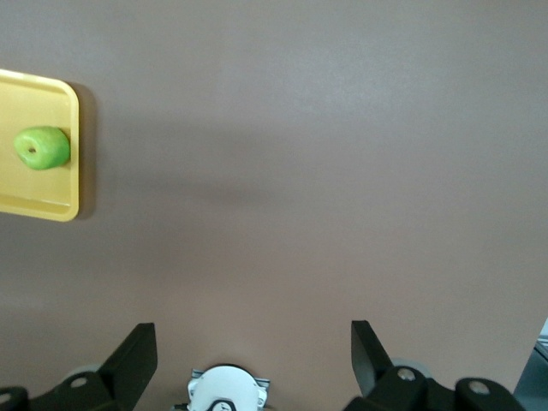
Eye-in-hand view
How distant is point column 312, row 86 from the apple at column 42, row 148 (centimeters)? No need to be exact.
I'd say 48 cm.
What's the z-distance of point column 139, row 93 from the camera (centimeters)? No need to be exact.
Its depth is about 60 cm.
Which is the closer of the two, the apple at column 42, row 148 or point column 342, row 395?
I'd say the apple at column 42, row 148.
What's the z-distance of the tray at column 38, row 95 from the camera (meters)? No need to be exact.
I'd say 0.60 m.
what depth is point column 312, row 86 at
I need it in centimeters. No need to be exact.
59 cm.
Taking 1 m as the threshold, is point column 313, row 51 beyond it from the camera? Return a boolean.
False
